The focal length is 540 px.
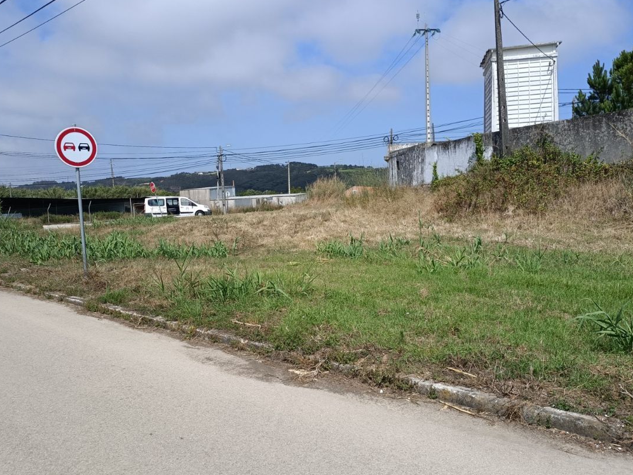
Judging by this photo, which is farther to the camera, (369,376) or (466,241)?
(466,241)

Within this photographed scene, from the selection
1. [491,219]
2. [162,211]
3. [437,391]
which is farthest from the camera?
[162,211]

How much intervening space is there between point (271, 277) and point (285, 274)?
1.43 ft

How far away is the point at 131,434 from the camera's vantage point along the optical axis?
4160 millimetres

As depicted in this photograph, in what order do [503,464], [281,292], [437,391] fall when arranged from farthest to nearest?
[281,292] → [437,391] → [503,464]

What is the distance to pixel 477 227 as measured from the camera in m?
14.9

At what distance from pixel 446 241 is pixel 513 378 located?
8.54m

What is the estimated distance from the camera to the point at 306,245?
1429 centimetres

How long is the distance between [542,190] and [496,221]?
5.62ft

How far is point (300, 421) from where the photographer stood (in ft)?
14.5

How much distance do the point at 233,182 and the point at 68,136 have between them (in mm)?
62711

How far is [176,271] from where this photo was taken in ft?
33.8

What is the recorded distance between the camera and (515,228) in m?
14.2

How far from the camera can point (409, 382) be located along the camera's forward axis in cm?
505

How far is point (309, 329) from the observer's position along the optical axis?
21.0 feet

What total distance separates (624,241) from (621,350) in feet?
24.1

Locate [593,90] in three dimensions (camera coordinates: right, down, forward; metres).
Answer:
(12.19, -6.50, 23.80)

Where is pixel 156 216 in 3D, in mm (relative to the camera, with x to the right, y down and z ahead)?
(-11304, -1506, 37831)

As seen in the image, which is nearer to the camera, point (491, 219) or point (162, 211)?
point (491, 219)

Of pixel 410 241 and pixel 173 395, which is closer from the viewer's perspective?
pixel 173 395

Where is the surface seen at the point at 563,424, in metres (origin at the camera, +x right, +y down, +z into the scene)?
(1.94, 1.47, 4.25)

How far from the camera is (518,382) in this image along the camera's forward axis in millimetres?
4776

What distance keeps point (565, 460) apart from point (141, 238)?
54.1 ft
